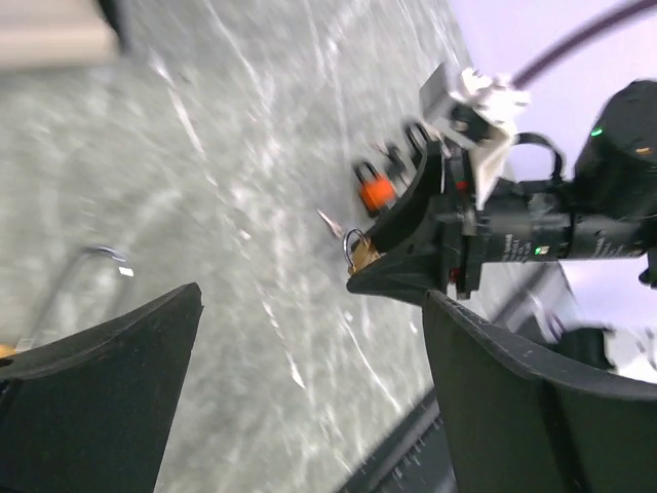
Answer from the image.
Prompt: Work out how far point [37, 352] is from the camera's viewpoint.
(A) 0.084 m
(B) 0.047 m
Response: A

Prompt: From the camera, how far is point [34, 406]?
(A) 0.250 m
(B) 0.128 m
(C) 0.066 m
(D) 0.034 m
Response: C

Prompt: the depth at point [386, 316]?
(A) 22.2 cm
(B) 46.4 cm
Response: B

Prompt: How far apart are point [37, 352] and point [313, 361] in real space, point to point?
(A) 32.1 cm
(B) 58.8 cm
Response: A

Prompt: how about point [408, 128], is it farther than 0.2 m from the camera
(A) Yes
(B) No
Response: A

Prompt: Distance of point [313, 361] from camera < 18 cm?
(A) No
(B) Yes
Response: A

